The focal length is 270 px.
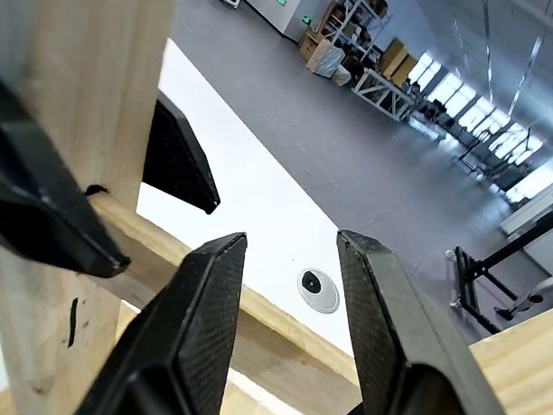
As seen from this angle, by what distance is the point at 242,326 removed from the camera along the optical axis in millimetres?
95

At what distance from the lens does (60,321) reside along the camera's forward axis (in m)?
0.098

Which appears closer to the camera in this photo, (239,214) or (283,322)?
(283,322)

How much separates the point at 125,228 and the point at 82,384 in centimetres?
10.4

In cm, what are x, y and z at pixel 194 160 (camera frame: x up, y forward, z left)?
(1.7, 10.0, 2.9)

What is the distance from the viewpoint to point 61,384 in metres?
0.119

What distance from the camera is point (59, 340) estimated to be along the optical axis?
0.103 metres

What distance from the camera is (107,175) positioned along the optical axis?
8.7 centimetres

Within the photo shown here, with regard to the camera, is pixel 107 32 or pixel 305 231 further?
pixel 305 231

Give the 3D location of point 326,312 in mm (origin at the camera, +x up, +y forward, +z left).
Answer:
(-115, 293, -55)

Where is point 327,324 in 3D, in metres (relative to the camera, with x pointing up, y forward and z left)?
(-0.124, 0.283, -0.054)

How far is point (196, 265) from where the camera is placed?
75 mm

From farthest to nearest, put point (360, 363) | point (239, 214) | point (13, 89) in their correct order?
point (239, 214) > point (360, 363) > point (13, 89)

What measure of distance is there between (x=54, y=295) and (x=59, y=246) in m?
0.047

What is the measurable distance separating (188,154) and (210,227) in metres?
0.202

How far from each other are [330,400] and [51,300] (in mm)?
103

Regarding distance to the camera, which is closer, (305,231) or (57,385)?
(57,385)

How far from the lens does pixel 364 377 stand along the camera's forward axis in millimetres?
68

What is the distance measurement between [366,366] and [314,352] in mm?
29

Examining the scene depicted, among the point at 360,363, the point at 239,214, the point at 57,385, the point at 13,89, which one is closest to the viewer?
the point at 13,89

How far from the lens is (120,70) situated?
6.4cm

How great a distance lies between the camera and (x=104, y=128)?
7.4 centimetres

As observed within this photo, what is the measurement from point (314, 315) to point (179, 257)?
22.7cm
